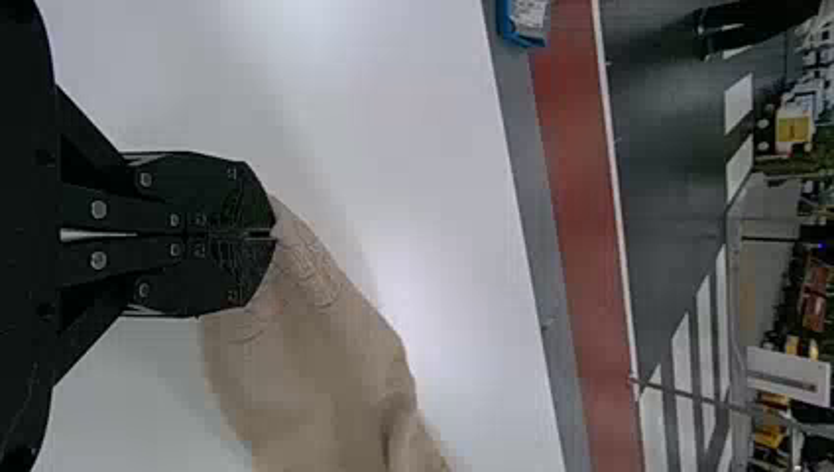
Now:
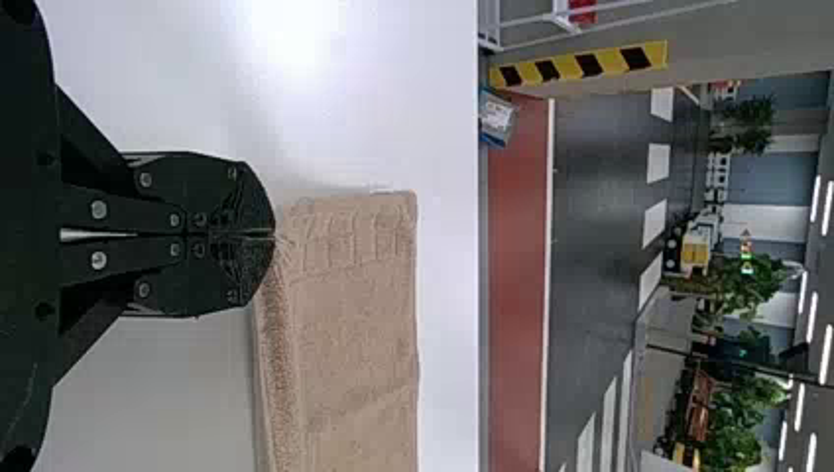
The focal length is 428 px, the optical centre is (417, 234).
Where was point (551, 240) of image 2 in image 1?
[614, 140]
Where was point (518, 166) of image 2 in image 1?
[564, 65]
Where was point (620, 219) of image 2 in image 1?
[695, 107]
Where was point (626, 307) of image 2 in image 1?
[712, 202]
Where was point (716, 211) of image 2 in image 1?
[820, 75]
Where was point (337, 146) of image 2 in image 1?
[331, 29]
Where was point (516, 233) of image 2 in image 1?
[572, 137]
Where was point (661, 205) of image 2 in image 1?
[745, 82]
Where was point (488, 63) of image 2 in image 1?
out of view
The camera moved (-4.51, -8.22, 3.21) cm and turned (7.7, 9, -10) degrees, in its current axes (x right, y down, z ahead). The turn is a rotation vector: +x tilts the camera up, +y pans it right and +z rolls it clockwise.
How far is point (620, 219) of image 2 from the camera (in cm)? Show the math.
Same point in image 1: (695, 107)
Lens distortion: small
Without the rotation = (695, 107) rotated by (-7.7, -9, 10) degrees = (614, 214)
Disparity in x = 614 − 620 = -6 px, too small to triangulate
Depth ≈ 484.5 cm
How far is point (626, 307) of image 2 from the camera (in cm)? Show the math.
Same point in image 1: (712, 202)
Lens distortion: small
Without the rotation = (712, 202) rotated by (-7.7, -9, 10) degrees = (620, 302)
Disparity in x = 620 − 626 = -6 px, too small to triangulate
Depth ≈ 548.1 cm
